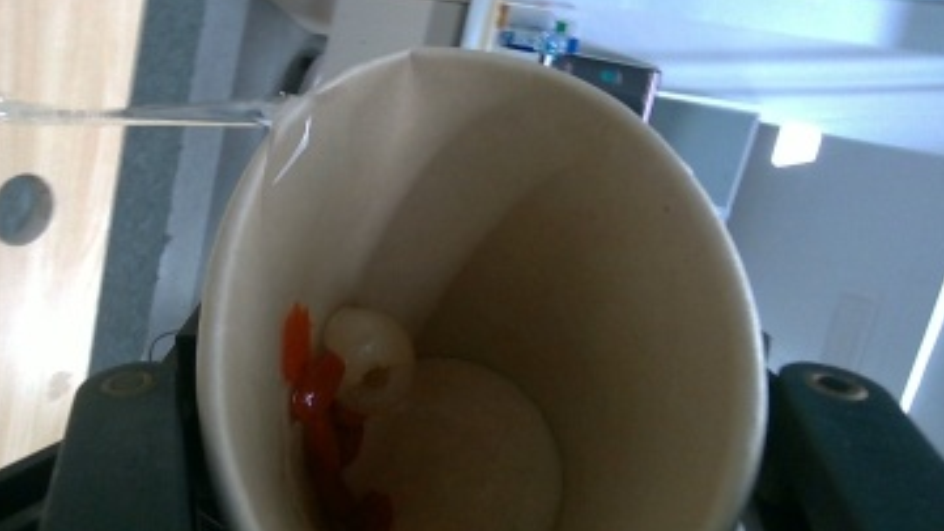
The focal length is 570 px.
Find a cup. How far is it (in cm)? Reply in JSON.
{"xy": [464, 200], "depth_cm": 12.3}
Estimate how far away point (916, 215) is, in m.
1.998
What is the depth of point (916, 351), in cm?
208.5
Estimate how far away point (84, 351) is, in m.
0.475
